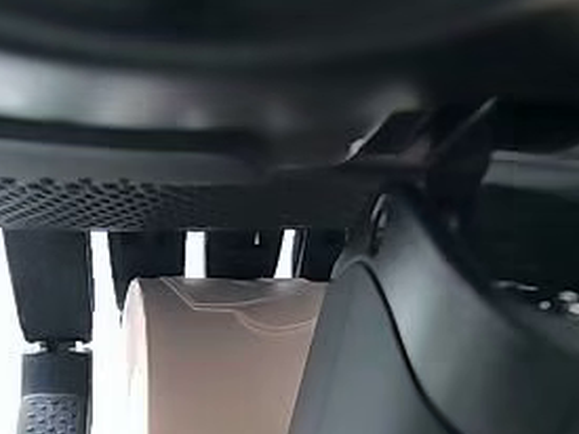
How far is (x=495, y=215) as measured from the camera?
6.0cm

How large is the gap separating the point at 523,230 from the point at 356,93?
0.019 metres

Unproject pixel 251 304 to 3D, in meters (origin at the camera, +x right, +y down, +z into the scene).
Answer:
(-0.006, 0.015, 0.107)

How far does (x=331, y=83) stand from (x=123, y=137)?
0.019 metres

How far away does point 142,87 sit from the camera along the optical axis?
55 mm

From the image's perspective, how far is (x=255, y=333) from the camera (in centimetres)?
10.0

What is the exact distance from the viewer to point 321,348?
6.9cm

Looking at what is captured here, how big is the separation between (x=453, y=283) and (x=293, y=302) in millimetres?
53

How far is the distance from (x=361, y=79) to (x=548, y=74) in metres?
0.015

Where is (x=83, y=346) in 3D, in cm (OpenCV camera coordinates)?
(-4.7, 2.9, 13.9)

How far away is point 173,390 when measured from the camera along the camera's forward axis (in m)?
0.092

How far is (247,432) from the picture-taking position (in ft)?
0.294

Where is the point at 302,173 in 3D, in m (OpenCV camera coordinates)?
(0.001, -0.004, 0.071)

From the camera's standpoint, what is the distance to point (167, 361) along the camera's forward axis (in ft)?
0.311

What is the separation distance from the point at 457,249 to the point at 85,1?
3.6cm

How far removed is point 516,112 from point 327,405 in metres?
0.032

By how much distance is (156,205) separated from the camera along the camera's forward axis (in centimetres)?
7.8

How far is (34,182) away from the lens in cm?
7.0
